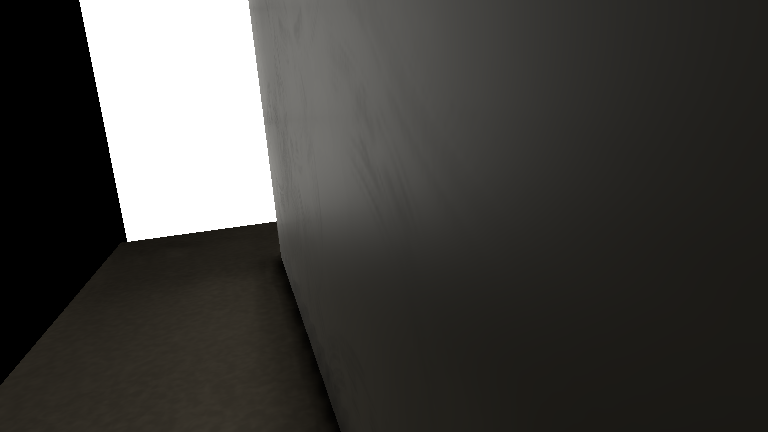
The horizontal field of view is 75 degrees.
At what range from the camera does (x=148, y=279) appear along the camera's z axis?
11.516ft

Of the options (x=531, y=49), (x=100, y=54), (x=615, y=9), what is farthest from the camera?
(x=100, y=54)

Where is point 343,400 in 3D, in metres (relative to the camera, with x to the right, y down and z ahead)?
(-0.123, 0.559, 1.527)

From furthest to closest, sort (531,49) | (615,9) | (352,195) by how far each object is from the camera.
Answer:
(352,195)
(531,49)
(615,9)

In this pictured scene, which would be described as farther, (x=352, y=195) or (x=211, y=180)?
(x=211, y=180)

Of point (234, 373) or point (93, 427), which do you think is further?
point (234, 373)

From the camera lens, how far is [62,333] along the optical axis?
271.6 cm

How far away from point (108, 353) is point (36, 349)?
0.43 m

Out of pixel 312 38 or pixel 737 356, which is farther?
pixel 312 38

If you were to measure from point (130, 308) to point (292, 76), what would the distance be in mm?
2078

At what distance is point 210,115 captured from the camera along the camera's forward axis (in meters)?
4.89

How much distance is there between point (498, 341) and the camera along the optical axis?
18.19 inches

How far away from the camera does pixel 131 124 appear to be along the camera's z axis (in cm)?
470.7

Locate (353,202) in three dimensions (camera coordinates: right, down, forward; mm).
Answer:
(-60, -27, 992)

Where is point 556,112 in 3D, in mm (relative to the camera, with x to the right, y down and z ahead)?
(114, -68, 333)

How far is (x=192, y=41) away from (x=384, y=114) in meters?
4.64

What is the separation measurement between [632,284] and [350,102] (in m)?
0.69

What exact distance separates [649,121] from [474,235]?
23.6 cm

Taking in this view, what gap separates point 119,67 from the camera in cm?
458.9

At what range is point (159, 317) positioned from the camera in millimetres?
2828

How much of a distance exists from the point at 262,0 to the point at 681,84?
7.771 feet

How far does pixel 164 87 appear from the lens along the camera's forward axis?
4726 mm

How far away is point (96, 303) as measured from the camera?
312.5cm
